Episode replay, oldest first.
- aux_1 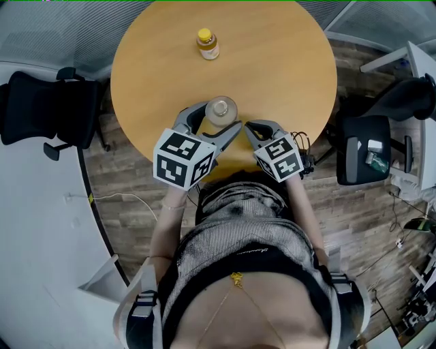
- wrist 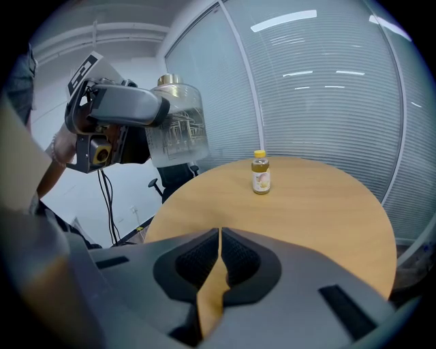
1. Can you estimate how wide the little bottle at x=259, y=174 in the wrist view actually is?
0.065m.
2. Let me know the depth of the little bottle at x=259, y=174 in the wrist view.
0.357m.
